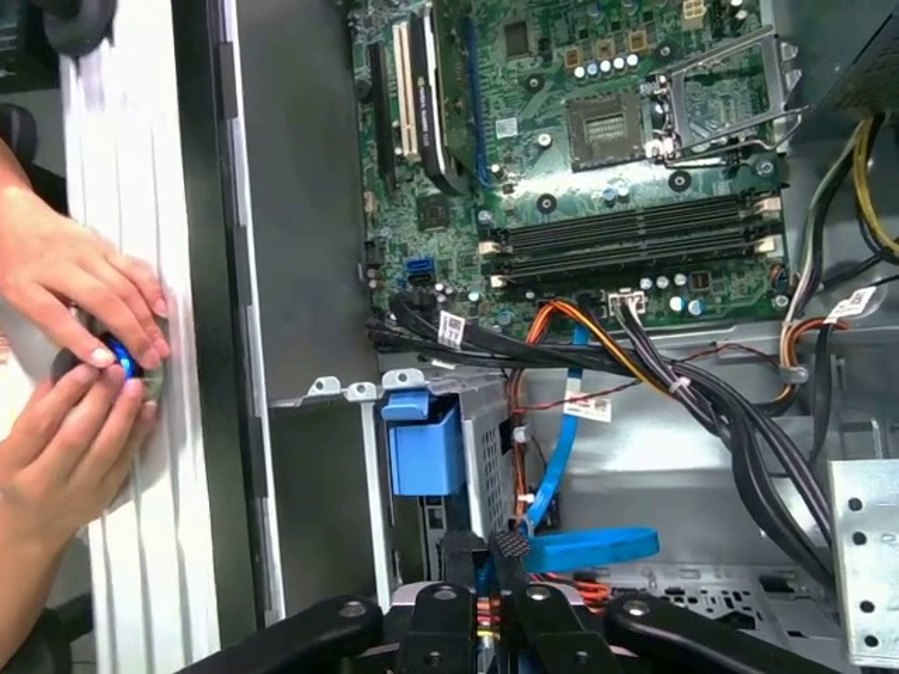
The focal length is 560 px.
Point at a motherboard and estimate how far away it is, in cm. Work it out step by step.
Location: (579, 150)
Endpoints: (361, 168), (784, 168)
Size in pixels = 784 - 361 = 423 px
True size ≈ 25.2 cm
Distance from the camera = focal length × true size / size in pixels = 560 × 25.2 / 423 = 33.4 cm
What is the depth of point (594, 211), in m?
0.327
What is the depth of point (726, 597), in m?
0.300
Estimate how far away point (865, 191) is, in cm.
26.2
